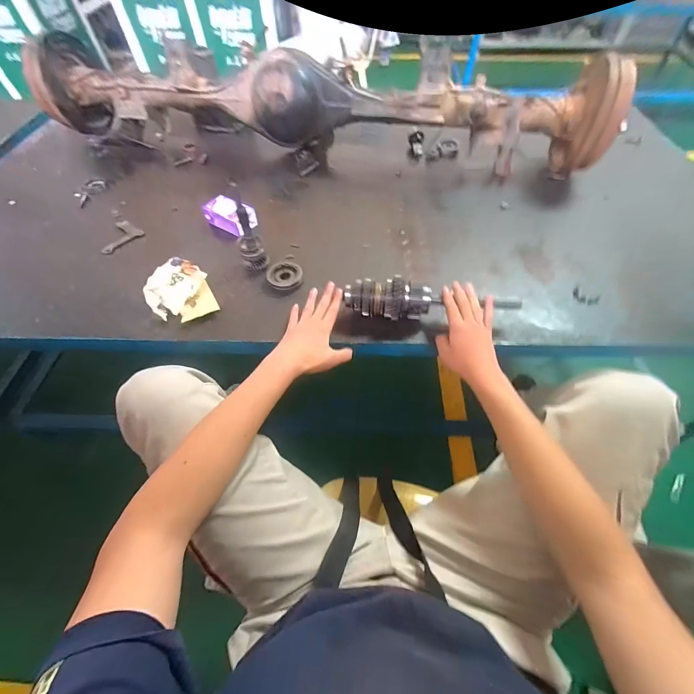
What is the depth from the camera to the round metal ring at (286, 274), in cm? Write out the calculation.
Edge pixels: (265, 275), (303, 275)
Actual size parallel to the image plane ≈ 7.6 cm
Size in the image = 303 - 265 = 38 px
Focal length ≈ 320 px
Depth = focal length * actual size / size in the image = 320 * 7.6 / 38 = 64.0 cm
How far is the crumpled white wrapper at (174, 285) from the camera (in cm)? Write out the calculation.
Edge pixels: (192, 264), (153, 312)
Actual size parallel to the image plane ≈ 11.9 cm
Size in the image = sqrt((192 - 153)^2 + (312 - 264)^2) = 62 px
Depth = focal length * actual size / size in the image = 320 * 11.9 / 62 = 61.4 cm
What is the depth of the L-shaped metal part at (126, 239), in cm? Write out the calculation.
Edge pixels: (101, 253), (143, 230)
Actual size parallel to the image plane ≈ 10.8 cm
Size in the image = sqrt((143 - 101)^2 + (253 - 230)^2) = 48 px
Depth = focal length * actual size / size in the image = 320 * 10.8 / 48 = 72.0 cm
